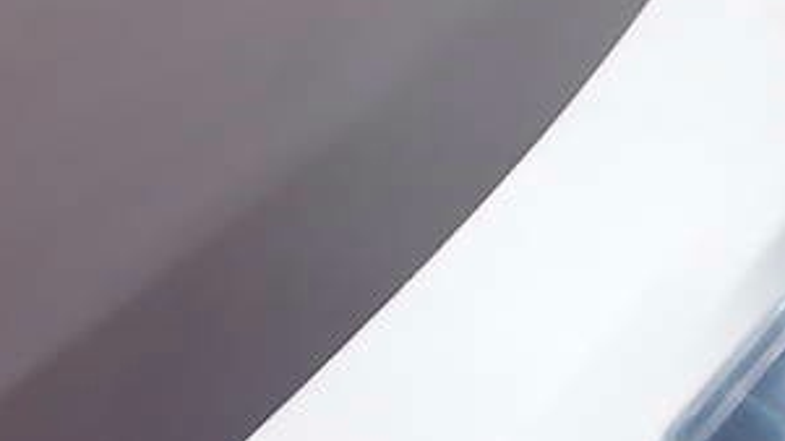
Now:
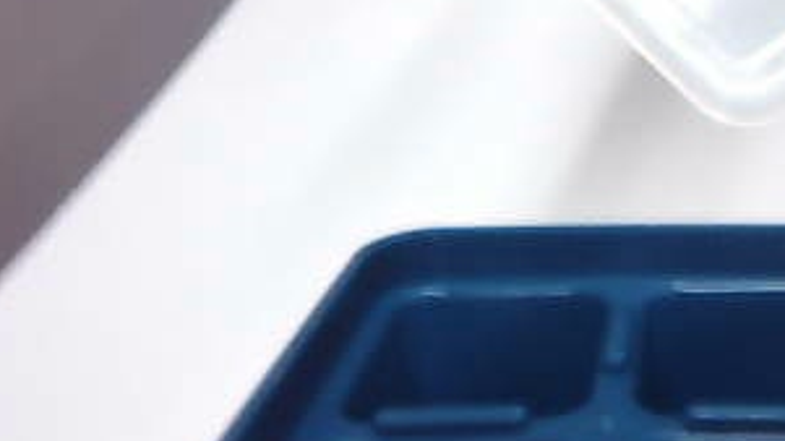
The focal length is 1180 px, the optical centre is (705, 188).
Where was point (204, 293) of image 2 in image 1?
[499, 380]
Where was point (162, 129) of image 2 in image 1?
[490, 223]
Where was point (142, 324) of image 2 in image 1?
[451, 396]
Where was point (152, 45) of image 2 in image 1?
[476, 63]
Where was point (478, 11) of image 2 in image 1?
[754, 161]
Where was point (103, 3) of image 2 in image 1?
[445, 25]
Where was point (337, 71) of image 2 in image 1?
[631, 197]
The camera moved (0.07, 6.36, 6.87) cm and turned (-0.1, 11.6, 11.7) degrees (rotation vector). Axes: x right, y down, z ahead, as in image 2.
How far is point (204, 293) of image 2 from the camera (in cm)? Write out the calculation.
Match in image 1: (499, 380)
Lens distortion: small
With the camera's turn undone = (499, 380) rotated by (0.1, -11.6, -11.7) degrees = (289, 453)
Parallax in y = 453 − 293 = 160 px
Pixels from centre = 453 − 188 = 265 px
Depth = (focal length × move down − pixels from centre × move ahead) / parallax = (1180 × 6.36 − 265 × 6.87) / 160 = (7504.8 − 1820.55) / 160 = 5684.25 / 160 = 35.5 cm
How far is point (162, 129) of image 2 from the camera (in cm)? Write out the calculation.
Match in image 1: (490, 223)
Lens distortion: small
With the camera's turn undone = (490, 223) rotated by (0.1, -11.6, -11.7) degrees = (244, 294)
Parallax in y = 294 − 129 = 165 px
Pixels from centre = 294 − 188 = 106 px
Depth = (focal length × move down − pixels from centre × move ahead) / parallax = (1180 × 6.36 − 106 × 6.87) / 165 = (7504.8 − 728.22) / 165 = 6776.58 / 165 = 41.1 cm
